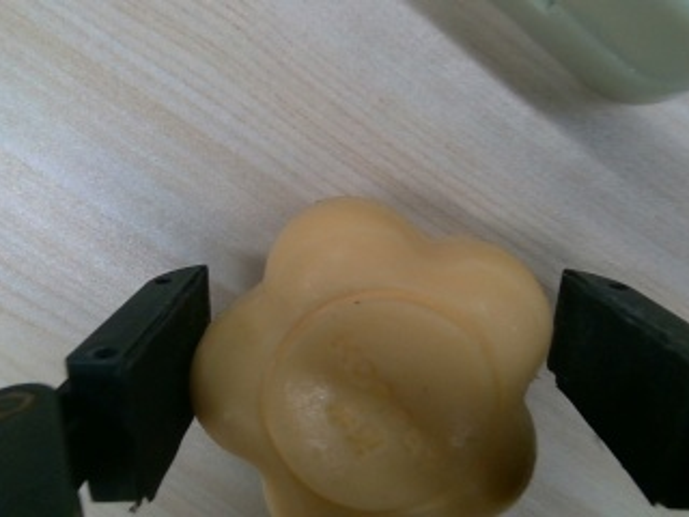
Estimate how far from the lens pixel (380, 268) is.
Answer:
roughly 2.9 in
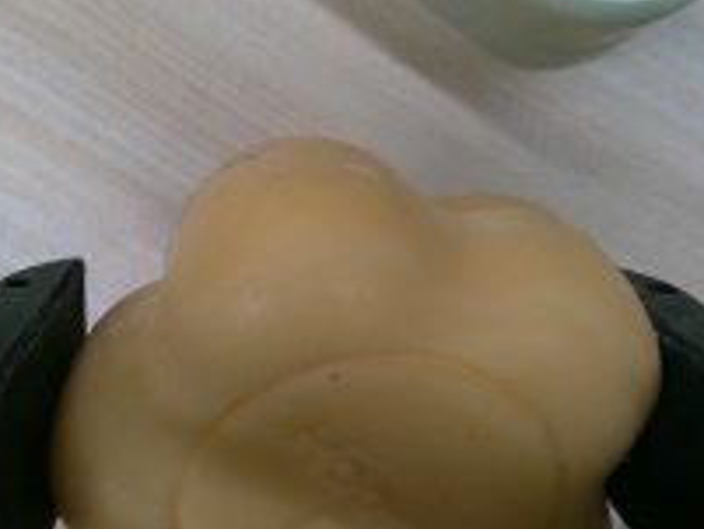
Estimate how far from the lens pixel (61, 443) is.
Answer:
roughly 3.1 in
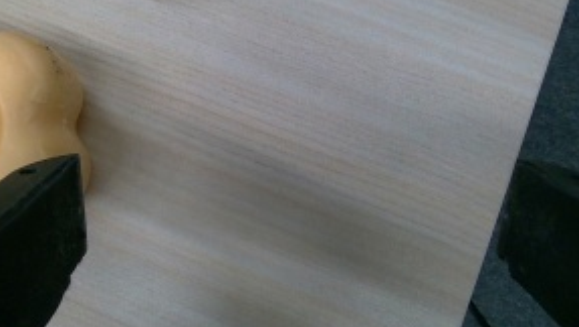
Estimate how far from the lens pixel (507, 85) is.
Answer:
roughly 5.6 in
